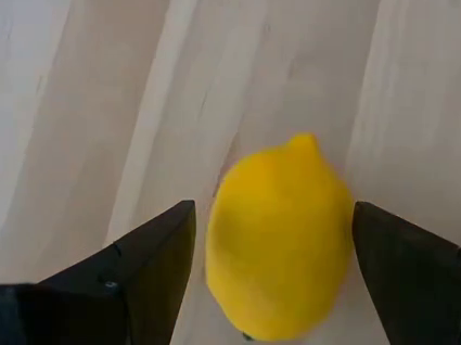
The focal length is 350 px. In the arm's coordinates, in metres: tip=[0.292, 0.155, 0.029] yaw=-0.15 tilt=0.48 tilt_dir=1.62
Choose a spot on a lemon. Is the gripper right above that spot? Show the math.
Lemon: pixel (278, 238)
Where the gripper would land: (278, 214)
Gap right in the picture ≈ 0.000 m
Gap up in the picture ≈ -0.007 m
Picture right, in the arm's axes = (cos(yaw), sin(yaw)) = (cos(-0.15), sin(-0.15)) = (0.989, -0.149)
Picture up, in the arm's axes = (-sin(yaw), cos(yaw)) = (0.149, 0.989)
Move = gap right · picture right + gap up · picture up = 0.000 · (0.989, -0.149) + (-0.007) · (0.149, 0.989) = (-0.001, -0.007) m
Goal = tip + move = (0.292, 0.155) + (-0.001, -0.007) = (0.291, 0.148) m
Length of the move = √((-0.001)² + (-0.007)²) = 0.007 m
Lined up (within 0.02 m)? 0.007 < 0.02, so yes
